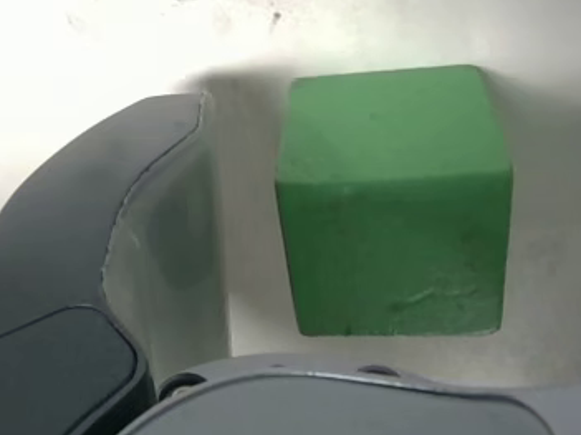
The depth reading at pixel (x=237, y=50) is 14.2 cm.
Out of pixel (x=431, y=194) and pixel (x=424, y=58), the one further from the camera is pixel (x=424, y=58).
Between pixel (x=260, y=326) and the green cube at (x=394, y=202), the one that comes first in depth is the green cube at (x=394, y=202).
